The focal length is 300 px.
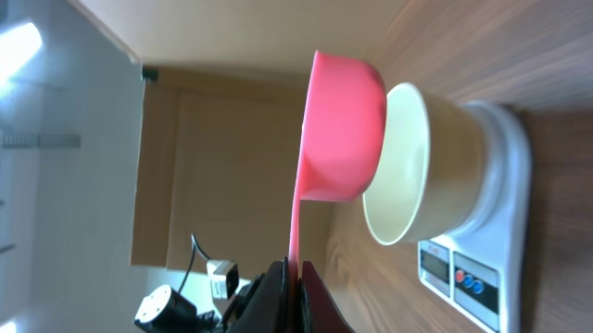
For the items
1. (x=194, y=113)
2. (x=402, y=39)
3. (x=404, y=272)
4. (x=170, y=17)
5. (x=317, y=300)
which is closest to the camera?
(x=317, y=300)

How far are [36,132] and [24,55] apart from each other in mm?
672

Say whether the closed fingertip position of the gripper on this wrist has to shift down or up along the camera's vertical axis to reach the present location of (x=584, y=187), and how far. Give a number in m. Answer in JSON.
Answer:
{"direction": "up", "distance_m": 0.020}

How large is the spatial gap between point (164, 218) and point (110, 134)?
1.89m

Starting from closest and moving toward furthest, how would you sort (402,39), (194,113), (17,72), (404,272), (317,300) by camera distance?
(317,300) < (404,272) < (402,39) < (194,113) < (17,72)

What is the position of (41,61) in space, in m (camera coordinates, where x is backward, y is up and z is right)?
(-2.488, 0.876, -2.110)

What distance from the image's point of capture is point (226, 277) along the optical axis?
16.30 inches

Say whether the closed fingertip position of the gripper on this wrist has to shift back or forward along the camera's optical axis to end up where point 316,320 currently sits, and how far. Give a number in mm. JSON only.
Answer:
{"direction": "back", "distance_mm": 36}

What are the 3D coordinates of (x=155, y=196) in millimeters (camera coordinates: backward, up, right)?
(-1106, -113, -511)

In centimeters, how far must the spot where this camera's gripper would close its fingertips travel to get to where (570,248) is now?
23.9

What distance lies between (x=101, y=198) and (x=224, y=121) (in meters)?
2.13

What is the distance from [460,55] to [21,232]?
336.5 centimetres

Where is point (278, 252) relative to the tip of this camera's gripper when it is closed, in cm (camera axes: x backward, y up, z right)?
(-101.5, -28.4, -5.5)

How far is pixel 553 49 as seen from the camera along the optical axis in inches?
9.88

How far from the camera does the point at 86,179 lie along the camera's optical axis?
2591 millimetres

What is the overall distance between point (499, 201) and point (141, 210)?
1.14 meters

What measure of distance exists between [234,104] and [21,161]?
2.42 m

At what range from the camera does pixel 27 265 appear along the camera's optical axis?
2.59 meters

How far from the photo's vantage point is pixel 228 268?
1.404 feet

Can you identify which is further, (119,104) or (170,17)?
(119,104)

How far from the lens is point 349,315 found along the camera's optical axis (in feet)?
2.42

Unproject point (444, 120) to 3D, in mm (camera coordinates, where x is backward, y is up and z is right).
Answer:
(-249, 38, 126)

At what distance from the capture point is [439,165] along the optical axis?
9.37 inches

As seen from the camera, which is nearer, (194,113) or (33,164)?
(194,113)

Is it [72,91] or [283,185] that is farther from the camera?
[72,91]

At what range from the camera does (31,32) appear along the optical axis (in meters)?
2.14

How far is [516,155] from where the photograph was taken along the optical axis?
0.25 meters
